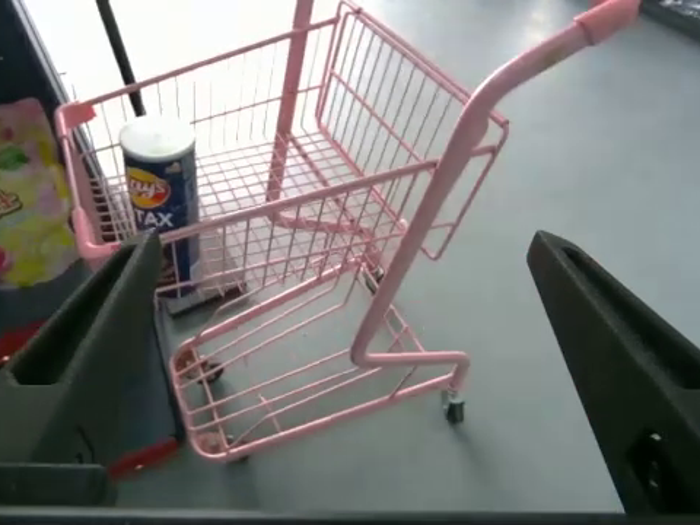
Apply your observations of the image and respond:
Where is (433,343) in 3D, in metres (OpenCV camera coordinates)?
(0.210, 0.208, 1.255)

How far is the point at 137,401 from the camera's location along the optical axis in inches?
37.60

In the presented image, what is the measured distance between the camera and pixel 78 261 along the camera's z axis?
70.0 cm

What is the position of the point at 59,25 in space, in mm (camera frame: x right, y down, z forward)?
(-1357, -1109, 2100)

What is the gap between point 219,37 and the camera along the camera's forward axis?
2214mm

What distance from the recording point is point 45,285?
666 millimetres

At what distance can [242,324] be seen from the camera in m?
1.220

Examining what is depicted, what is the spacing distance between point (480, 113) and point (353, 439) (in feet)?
2.720

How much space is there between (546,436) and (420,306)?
16.55 inches

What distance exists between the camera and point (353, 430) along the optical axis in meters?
1.094

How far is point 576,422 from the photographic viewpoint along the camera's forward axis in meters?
1.159

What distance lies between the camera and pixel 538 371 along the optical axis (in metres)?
1.234

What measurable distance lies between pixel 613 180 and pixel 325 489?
1.407m

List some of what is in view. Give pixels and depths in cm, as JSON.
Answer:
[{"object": "pink cart", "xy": [468, 118], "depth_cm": 46.9}]

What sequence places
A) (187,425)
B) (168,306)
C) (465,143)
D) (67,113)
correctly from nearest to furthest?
1. (465,143)
2. (67,113)
3. (187,425)
4. (168,306)

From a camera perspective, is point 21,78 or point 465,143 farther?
point 21,78

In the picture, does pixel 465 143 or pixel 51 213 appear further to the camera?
pixel 51 213

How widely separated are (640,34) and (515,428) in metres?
2.191
